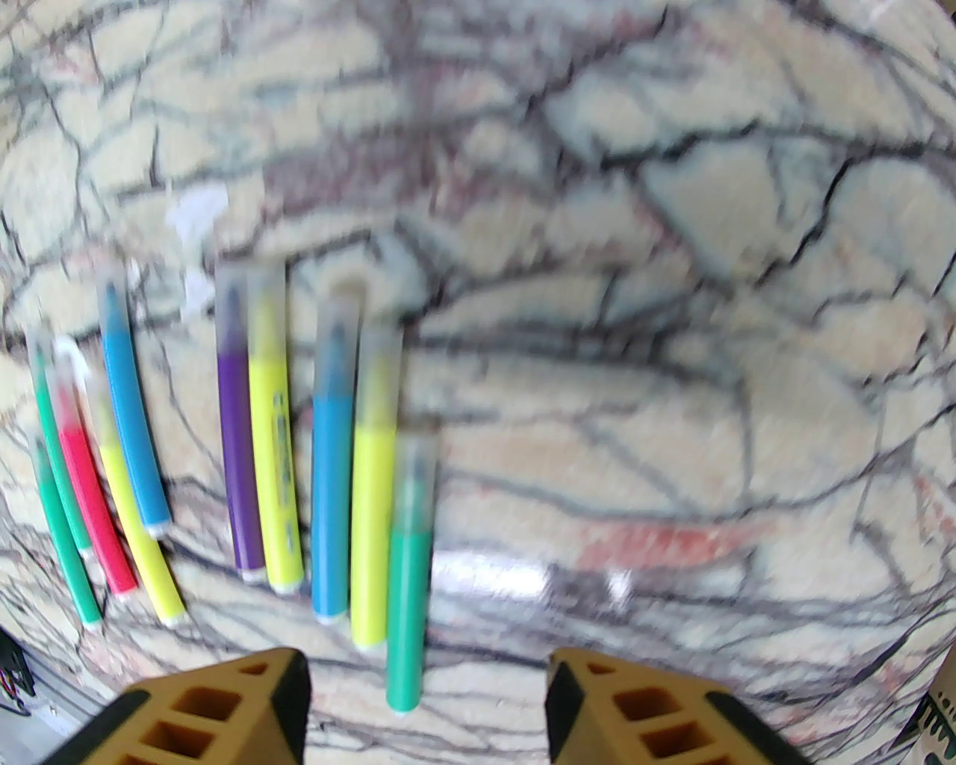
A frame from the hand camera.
[request] how wide would u say the green pen is
A) 0.065 m B) 0.032 m C) 0.016 m
[reply] C
[request] How far does the camera sit from the green pen?
A) 0.186 m B) 0.377 m
[reply] A
